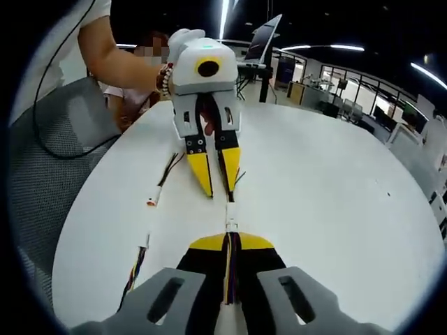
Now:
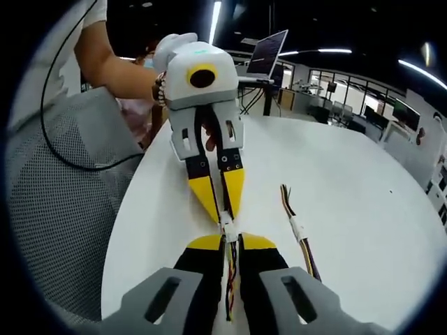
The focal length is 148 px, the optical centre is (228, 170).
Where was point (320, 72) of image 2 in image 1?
[332, 69]
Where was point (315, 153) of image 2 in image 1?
[298, 141]
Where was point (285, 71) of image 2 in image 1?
[296, 65]
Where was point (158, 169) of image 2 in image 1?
[125, 149]
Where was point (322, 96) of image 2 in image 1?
[332, 92]
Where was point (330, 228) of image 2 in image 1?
[284, 229]
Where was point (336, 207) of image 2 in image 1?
[304, 204]
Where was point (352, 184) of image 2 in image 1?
[338, 179]
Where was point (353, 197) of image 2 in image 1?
[335, 194]
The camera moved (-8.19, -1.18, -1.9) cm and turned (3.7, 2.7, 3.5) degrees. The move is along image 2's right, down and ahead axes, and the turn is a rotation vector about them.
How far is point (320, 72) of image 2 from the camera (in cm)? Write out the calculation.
Same point in image 1: (332, 69)
Lens distortion: too large to triangulate
Depth ≈ 456.6 cm
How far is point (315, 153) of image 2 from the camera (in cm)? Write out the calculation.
Same point in image 1: (298, 141)
Lens distortion: too large to triangulate
Depth ≈ 32.8 cm
